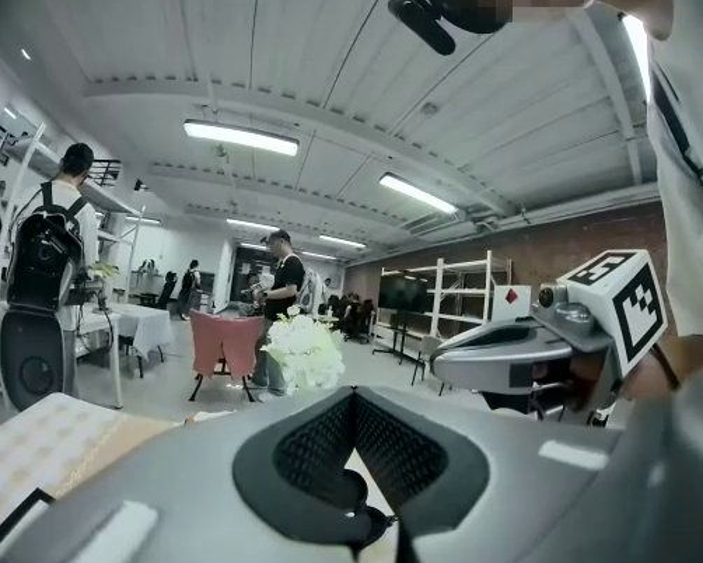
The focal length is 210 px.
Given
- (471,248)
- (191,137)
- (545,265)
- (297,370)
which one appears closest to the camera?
(297,370)

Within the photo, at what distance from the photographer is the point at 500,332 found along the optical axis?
16.7 centimetres

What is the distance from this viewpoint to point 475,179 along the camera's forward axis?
8.598 ft

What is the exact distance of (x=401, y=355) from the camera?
4284 mm

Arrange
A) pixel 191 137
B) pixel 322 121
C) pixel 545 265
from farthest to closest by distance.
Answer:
pixel 545 265, pixel 191 137, pixel 322 121

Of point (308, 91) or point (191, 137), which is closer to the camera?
point (308, 91)

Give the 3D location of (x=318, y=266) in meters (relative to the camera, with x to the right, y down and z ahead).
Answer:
(-0.856, -0.385, 5.441)

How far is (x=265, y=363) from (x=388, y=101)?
292.4cm

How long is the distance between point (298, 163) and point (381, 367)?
144.85 inches

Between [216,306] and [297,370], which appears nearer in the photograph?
[297,370]

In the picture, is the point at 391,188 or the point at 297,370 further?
the point at 391,188

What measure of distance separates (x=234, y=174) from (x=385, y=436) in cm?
428.3

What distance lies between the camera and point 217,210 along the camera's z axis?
4.746 m

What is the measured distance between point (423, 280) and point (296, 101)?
12.102ft

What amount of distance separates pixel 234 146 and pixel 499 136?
10.916ft

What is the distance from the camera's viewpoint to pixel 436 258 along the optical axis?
4.654m

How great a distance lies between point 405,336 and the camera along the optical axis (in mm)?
4802

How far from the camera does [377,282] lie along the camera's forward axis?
5427 mm

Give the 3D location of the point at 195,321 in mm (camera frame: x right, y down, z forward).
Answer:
(-1345, 340, 1570)

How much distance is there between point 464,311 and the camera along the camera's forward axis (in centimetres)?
375.0

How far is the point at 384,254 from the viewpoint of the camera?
5.662m

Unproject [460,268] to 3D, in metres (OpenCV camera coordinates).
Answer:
(1.946, -0.245, 3.541)

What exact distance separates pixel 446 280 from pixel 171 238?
6.762m
